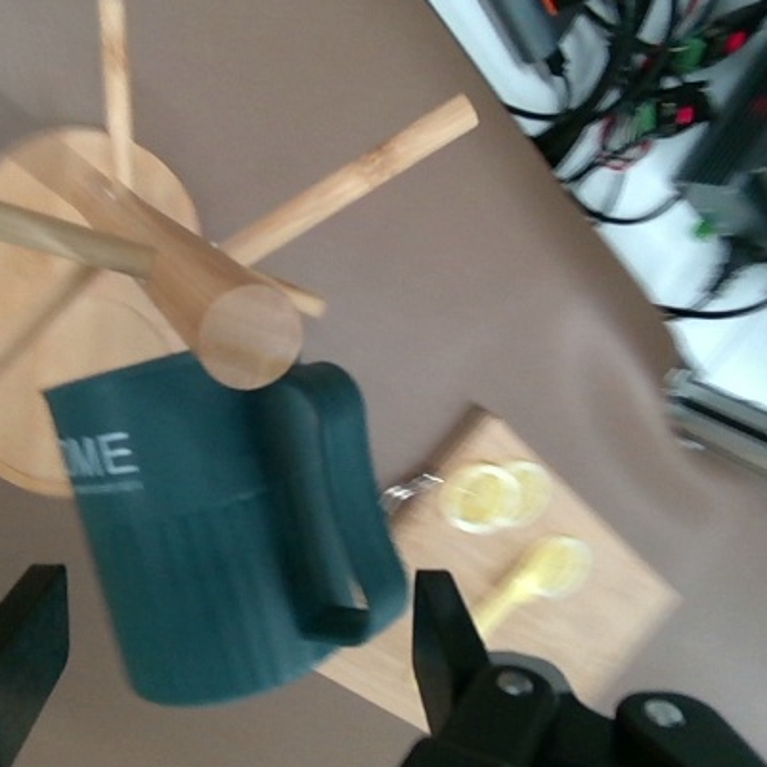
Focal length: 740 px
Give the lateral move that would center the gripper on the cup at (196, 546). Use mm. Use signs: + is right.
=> -14
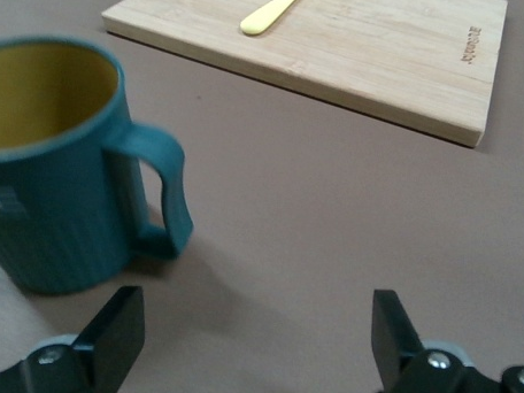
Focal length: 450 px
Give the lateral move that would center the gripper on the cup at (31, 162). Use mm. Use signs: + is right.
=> -77
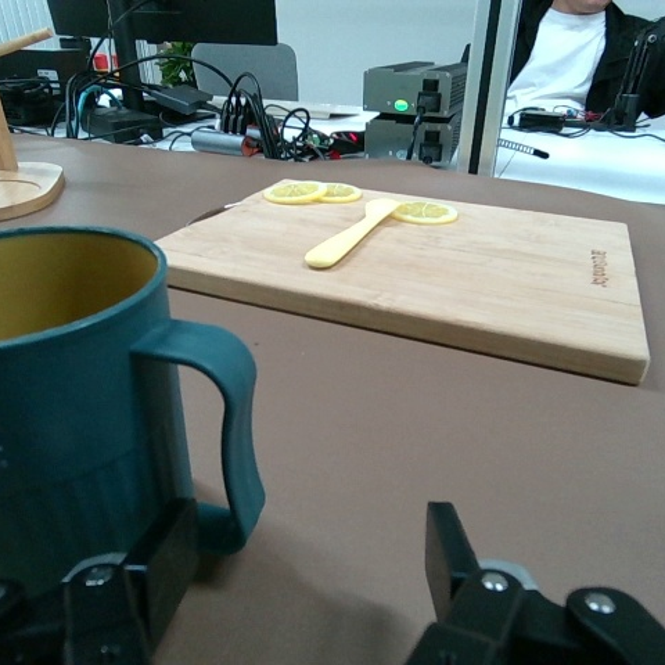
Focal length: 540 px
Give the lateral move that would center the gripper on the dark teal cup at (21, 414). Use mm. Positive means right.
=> -62
